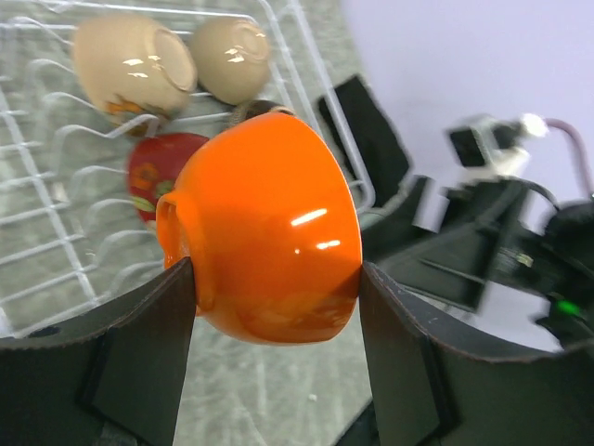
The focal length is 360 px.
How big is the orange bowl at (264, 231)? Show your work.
Actual size ≈ 9.5 cm
Edge pixels: (224, 132), (297, 344)
Apparent size = √((297 - 224)² + (344 - 132)²) = 224 px
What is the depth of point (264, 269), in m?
0.134
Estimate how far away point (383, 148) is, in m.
0.666
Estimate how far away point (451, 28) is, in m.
0.638
